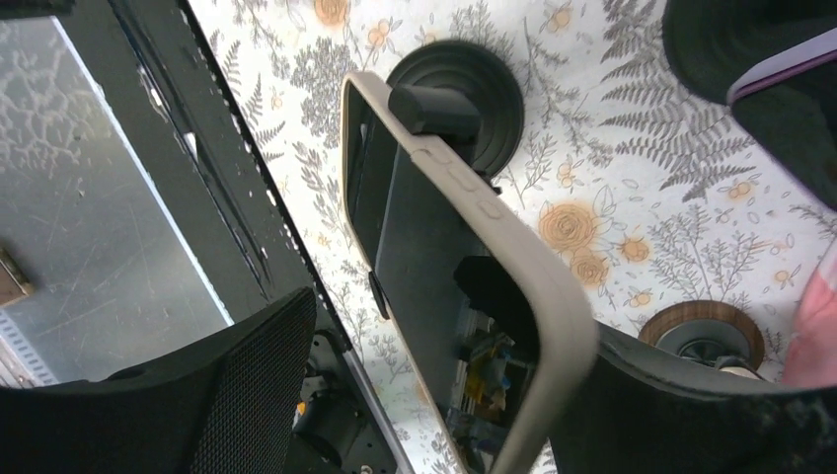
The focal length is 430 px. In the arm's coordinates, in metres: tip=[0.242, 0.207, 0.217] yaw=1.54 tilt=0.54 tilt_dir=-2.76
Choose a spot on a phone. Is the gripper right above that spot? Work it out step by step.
Phone: at (431, 219)
Where the gripper would land: (420, 294)
Gap right in the picture ≈ 0.008 m
Gap up in the picture ≈ 0.035 m
Picture right, in the arm's axes = (cos(yaw), sin(yaw)) = (cos(1.54), sin(1.54)) = (0.031, 1.000)
Picture up, in the arm's axes = (-sin(yaw), cos(yaw)) = (-1.000, 0.031)
Move = gap right × picture right + gap up × picture up = 0.008 × (0.031, 1.000) + 0.035 × (-1.000, 0.031) = (-0.035, 0.009) m
New position = tip + move = (0.242, 0.207) + (-0.035, 0.009) = (0.207, 0.216) m
Length of the move = √((-0.035)² + 0.009²) = 0.036 m
Lined up (within 0.02 m)? 0.036 ≥ 0.02, so no
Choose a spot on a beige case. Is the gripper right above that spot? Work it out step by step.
Beige case: at (542, 276)
Where the gripper would land: (420, 294)
Gap right in the picture ≈ 0.037 m
Gap up in the picture ≈ 0.036 m
Picture right, in the arm's axes = (cos(yaw), sin(yaw)) = (cos(1.54), sin(1.54)) = (0.031, 1.000)
Picture up, in the arm's axes = (-sin(yaw), cos(yaw)) = (-1.000, 0.031)
Move = gap right × picture right + gap up × picture up = 0.037 × (0.031, 1.000) + 0.036 × (-1.000, 0.031) = (-0.035, 0.038) m
New position = tip + move = (0.242, 0.207) + (-0.035, 0.038) = (0.207, 0.245) m
Length of the move = √((-0.035)² + 0.038²) = 0.052 m
Lined up (within 0.02 m)? 0.052 ≥ 0.02, so no
